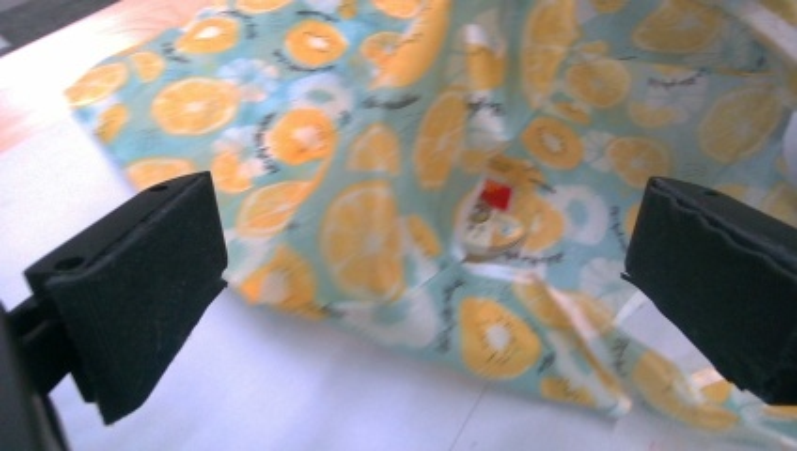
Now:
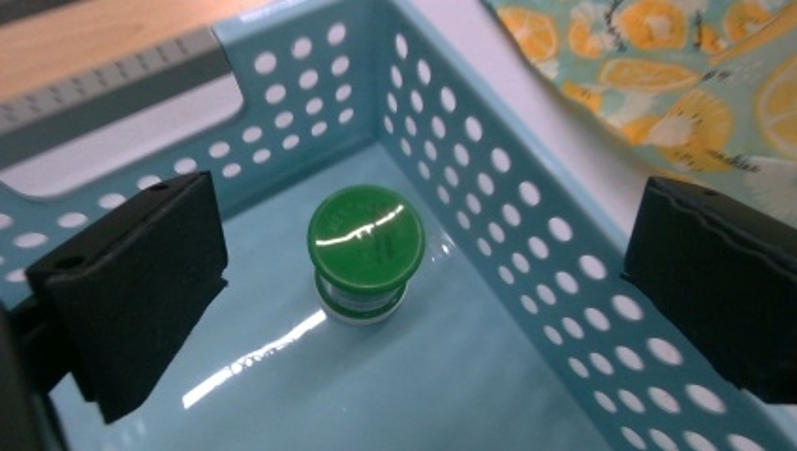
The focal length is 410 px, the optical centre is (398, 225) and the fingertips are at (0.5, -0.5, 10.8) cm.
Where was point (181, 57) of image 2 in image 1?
out of view
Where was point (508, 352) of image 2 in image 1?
out of view
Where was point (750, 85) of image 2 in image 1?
[314, 235]
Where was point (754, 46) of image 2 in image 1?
[309, 196]
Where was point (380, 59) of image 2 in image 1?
out of view
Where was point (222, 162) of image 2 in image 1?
out of view
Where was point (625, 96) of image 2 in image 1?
[247, 246]
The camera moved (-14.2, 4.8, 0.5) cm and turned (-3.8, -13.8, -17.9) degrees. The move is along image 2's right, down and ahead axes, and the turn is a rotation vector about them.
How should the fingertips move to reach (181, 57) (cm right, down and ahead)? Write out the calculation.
Match in image 1: out of view, so can't triangulate
Estimated depth ≈ 13.4 cm
Right of the camera ≈ -7.2 cm
Down from the camera ≈ -5.6 cm
From the fingertips = (right, down, depth) - fingertips = (-7.2, -5.6, 13.4) - (0.5, -0.5, 10.8) = (-7.7, -5.1, 2.6) cm
Would closing now pinch that exact spot? no
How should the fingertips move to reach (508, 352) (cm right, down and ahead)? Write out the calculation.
Match in image 1: out of view, so can't triangulate
Estimated depth ≈ 17.9 cm
Right of the camera = (x - centre x) · depth / focal length = (508 - 398) · 17.9 / 410 = 4.8 cm
Down from the camera = (y - centre y) · depth / focal length = (352 - 225) · 17.9 / 410 = 5.5 cm
From the fingertips = (right, down, depth) - fingertips = (4.8, 5.5, 17.9) - (0.5, -0.5, 10.8) = (4.3, 6.0, 7.1) cm
Would closing now pinch that exact spot? no
